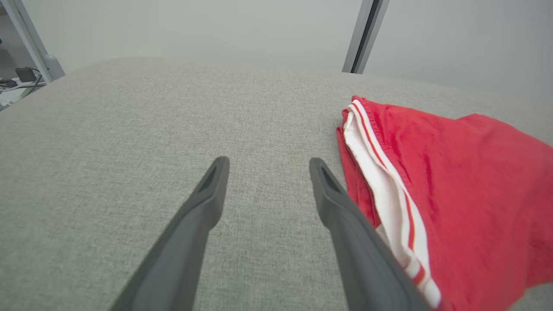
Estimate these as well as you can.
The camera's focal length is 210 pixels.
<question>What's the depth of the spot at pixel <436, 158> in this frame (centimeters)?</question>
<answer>In camera coordinates, the spot at pixel <436, 158> has a depth of 17 cm.</answer>
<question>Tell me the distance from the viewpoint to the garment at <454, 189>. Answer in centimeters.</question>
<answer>The depth of the garment at <454, 189> is 16 cm.</answer>
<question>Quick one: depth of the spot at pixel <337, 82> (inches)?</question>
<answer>The camera is separated from the spot at pixel <337, 82> by 13 in.</answer>
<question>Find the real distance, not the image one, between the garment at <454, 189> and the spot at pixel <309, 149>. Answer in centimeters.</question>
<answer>As the crow flies, the garment at <454, 189> to the spot at pixel <309, 149> is 12 cm.</answer>
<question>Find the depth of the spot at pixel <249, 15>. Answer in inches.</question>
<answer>The spot at pixel <249, 15> lies at roughly 23 in from the camera.</answer>
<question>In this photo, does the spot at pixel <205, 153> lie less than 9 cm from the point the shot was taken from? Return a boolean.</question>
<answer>False</answer>
